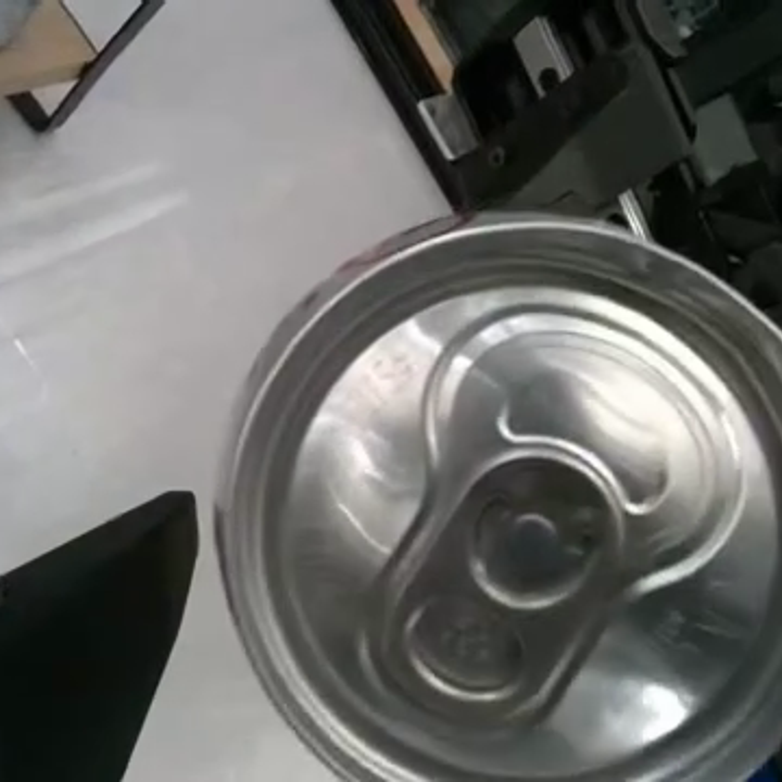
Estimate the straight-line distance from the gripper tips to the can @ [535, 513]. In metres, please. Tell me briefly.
The straight-line distance between the gripper tips and the can @ [535, 513] is 0.045m.
